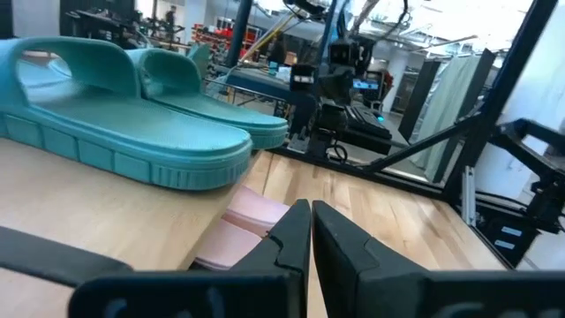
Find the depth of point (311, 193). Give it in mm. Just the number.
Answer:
584
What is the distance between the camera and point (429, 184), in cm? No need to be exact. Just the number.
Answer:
75
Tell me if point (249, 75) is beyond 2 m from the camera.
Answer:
No.
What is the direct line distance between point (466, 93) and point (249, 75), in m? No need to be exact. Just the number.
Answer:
2.44
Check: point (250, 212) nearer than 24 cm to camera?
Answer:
No.
